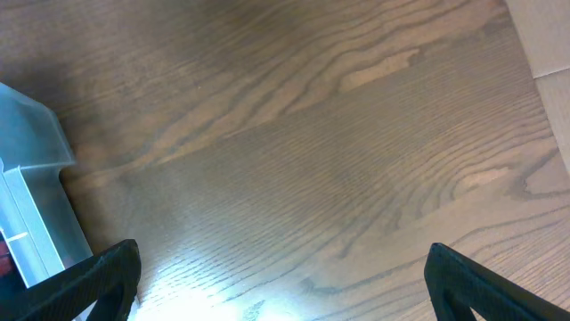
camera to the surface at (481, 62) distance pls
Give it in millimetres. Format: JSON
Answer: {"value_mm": 383}
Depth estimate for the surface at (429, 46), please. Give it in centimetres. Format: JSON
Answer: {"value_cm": 36.8}
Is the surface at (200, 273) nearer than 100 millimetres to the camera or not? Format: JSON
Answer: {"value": false}
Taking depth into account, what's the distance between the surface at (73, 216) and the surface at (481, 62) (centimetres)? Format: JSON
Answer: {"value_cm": 51.6}
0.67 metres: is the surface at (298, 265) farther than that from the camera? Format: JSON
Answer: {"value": false}
